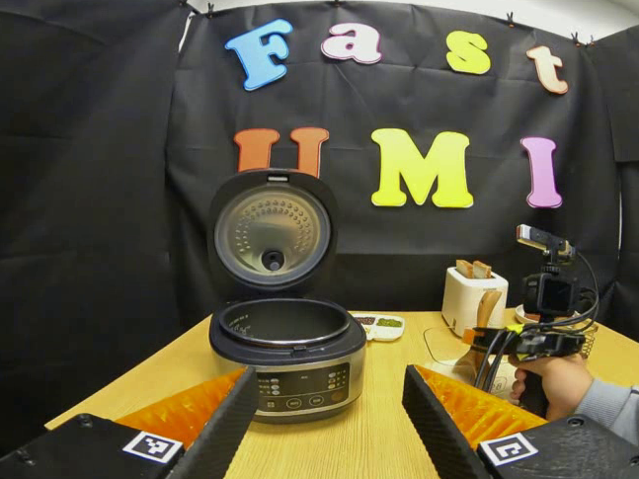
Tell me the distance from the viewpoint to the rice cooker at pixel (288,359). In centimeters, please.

35.9 cm

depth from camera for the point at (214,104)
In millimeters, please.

983 mm

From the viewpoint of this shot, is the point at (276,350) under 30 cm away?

No

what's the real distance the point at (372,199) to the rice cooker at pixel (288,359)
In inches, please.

28.1 in

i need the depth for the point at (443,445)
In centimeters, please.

8.5 cm

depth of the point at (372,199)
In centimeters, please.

96.8 cm

